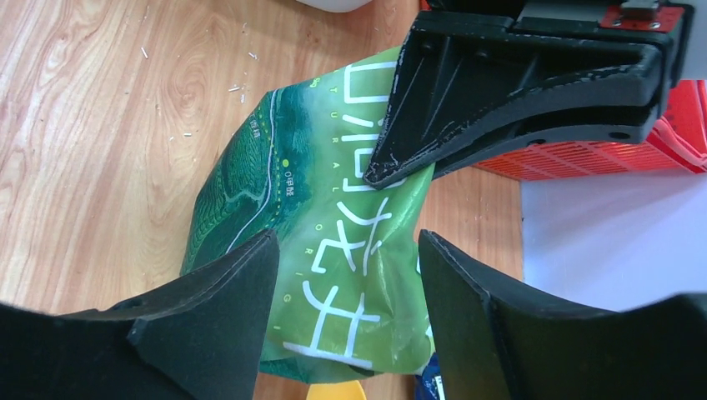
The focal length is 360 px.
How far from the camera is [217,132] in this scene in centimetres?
32.3

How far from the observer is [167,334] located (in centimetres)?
6.2

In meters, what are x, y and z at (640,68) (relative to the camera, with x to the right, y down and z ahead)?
(0.090, -0.040, 0.109)

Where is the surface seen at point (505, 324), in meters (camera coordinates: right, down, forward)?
(0.030, 0.024, 0.068)

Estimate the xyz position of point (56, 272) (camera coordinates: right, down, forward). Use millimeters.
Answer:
(-200, 50, 241)

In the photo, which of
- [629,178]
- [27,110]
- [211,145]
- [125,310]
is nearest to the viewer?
[125,310]

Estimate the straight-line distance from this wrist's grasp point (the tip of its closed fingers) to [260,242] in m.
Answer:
0.034

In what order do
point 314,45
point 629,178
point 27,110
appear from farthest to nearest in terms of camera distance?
point 629,178, point 314,45, point 27,110

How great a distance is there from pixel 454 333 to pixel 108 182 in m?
0.273

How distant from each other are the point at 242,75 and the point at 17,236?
216mm

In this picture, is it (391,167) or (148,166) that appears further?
(148,166)

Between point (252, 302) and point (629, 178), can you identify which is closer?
point (252, 302)

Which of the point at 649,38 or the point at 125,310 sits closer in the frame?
the point at 125,310

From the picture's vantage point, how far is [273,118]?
220 millimetres

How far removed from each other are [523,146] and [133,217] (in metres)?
0.272

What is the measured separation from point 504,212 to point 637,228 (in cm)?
17.4

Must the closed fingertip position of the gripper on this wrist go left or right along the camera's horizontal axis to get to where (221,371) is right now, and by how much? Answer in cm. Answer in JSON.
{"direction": "left", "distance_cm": 2.6}

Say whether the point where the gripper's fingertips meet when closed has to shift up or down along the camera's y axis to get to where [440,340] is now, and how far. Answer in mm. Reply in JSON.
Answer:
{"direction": "down", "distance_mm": 29}

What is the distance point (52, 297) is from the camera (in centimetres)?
23.8

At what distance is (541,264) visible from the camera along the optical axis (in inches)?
23.11

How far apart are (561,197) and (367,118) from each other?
51.4cm

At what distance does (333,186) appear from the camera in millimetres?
199

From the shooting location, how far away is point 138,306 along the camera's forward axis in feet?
0.245

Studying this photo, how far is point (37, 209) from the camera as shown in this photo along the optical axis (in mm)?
240

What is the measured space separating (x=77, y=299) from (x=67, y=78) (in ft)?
0.529

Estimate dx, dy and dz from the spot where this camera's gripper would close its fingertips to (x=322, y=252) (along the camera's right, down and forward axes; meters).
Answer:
(-0.008, 0.009, 0.027)

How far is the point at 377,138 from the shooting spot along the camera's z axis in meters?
0.192
